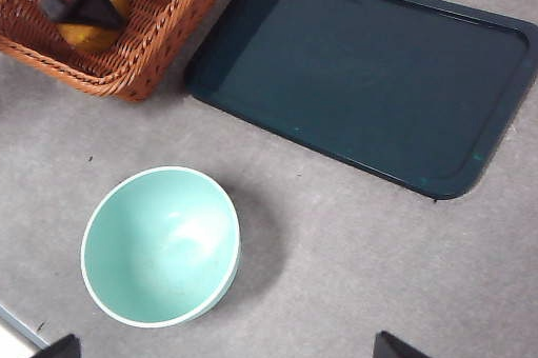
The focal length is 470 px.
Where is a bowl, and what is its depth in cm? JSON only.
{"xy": [161, 247], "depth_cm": 39.6}
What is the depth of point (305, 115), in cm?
40.1
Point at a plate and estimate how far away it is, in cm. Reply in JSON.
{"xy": [372, 83], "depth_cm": 39.4}
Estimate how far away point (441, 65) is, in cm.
38.3
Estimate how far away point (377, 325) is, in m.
0.333
